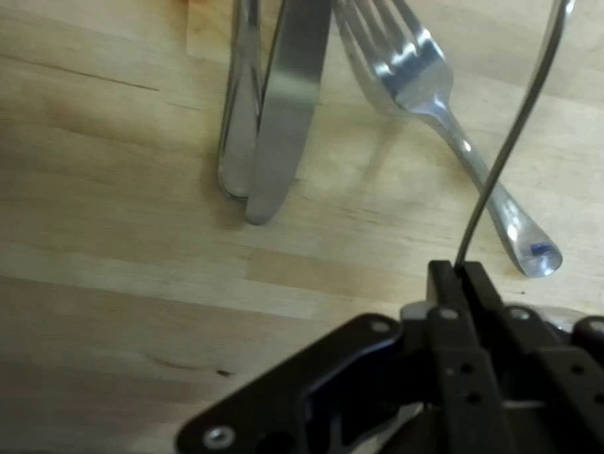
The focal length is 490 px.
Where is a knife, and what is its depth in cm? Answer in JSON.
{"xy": [294, 75], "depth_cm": 20.6}
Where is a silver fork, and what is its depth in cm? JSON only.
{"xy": [401, 67], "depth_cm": 20.3}
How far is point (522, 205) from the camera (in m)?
0.261
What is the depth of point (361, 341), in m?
0.113
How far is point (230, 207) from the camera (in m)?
0.247
